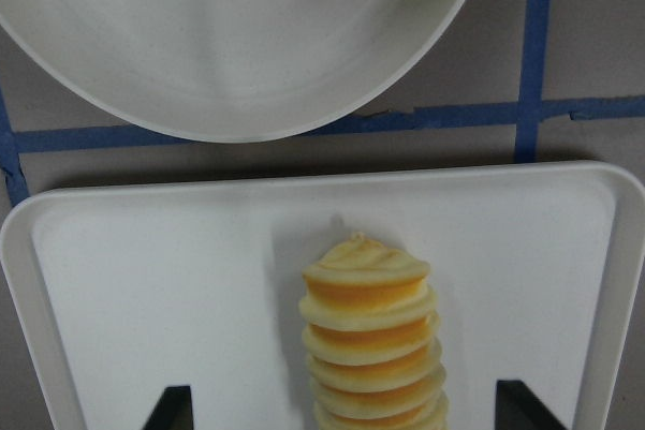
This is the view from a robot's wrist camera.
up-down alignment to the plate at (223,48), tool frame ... up: 12.1 centimeters
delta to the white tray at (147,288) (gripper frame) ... left: 9.2 centimeters, up: 0.9 centimeters, forward: 9.5 centimeters
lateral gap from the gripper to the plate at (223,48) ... left: 4.5 centimeters
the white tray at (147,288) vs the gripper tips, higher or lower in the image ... higher
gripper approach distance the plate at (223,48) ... 6.1 centimeters
